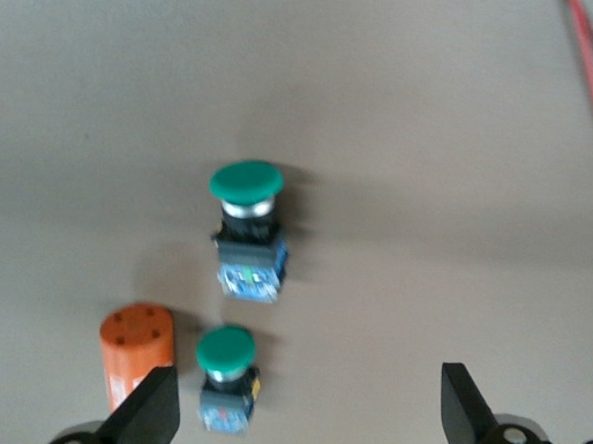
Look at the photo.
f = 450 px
Which side of the photo is the orange cylinder at (135, 333) on, left or right?
Answer:
left
Is pulling the green cap at (225, 351) to the left in the photo a way to move it away from the orange cylinder at (135, 333)?
Answer:
no
